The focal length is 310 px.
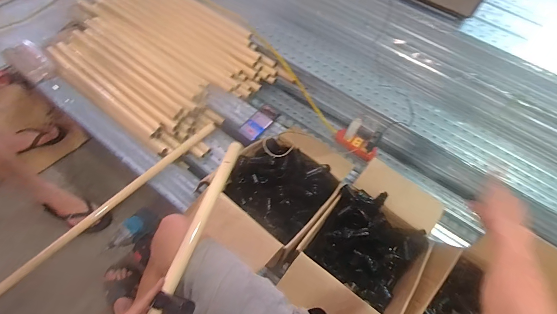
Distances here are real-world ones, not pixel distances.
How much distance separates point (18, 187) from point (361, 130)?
1247 mm

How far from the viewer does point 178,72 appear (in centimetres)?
145.9

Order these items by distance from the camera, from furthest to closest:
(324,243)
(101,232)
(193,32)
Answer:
(193,32) → (101,232) → (324,243)

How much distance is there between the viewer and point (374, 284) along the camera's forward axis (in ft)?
2.80

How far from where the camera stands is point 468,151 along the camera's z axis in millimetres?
1012

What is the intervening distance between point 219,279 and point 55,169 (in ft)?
3.01

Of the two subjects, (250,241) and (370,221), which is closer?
(250,241)

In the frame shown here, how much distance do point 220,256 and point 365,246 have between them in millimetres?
507

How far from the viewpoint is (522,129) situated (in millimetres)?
964

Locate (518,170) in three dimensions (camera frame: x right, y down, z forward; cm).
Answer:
(74.9, 4.2, 96.3)

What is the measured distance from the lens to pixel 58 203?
1.08m

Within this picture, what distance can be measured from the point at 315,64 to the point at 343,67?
103 mm

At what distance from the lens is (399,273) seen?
0.90 metres

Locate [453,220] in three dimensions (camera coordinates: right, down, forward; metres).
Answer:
(0.611, 0.222, 1.074)

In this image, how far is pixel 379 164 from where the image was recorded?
0.96m

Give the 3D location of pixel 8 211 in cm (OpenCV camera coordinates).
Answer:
(-88.8, 18.1, 101.5)

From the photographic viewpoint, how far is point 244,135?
1.09 meters

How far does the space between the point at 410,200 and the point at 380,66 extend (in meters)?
0.49

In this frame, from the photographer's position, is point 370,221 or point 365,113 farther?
point 365,113

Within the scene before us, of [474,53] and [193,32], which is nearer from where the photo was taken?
[474,53]

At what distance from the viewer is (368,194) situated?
94.4 centimetres

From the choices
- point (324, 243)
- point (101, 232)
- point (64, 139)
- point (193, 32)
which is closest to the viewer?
point (324, 243)

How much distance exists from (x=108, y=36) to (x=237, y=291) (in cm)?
122.1
